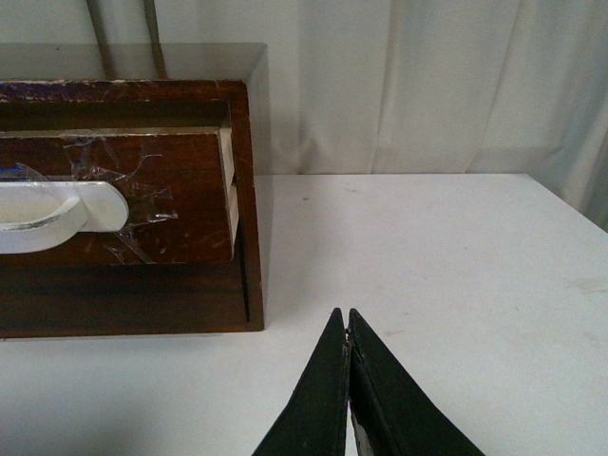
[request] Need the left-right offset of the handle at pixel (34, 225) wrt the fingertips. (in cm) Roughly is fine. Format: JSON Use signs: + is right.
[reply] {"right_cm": -13}
